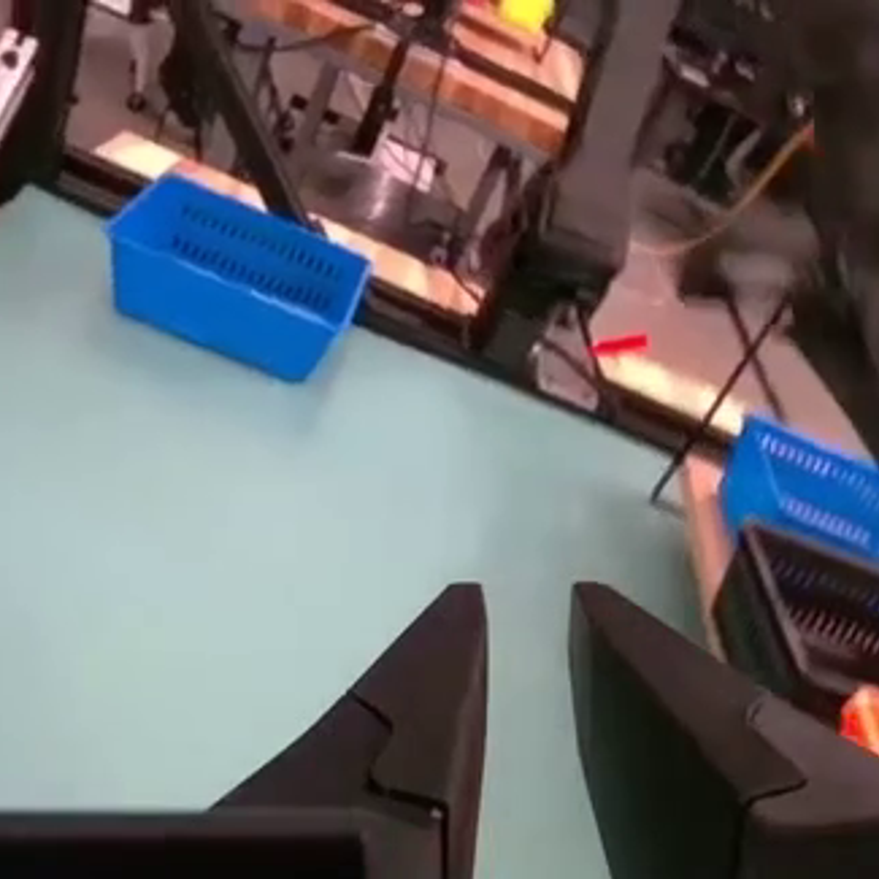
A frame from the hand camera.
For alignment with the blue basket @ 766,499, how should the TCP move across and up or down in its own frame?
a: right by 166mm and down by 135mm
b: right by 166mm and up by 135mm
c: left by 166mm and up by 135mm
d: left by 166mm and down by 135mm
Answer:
a
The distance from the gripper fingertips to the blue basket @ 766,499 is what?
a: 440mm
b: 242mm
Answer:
a
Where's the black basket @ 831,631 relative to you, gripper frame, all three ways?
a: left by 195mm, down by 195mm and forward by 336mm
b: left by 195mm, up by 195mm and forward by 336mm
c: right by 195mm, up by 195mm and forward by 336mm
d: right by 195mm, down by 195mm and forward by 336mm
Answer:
d
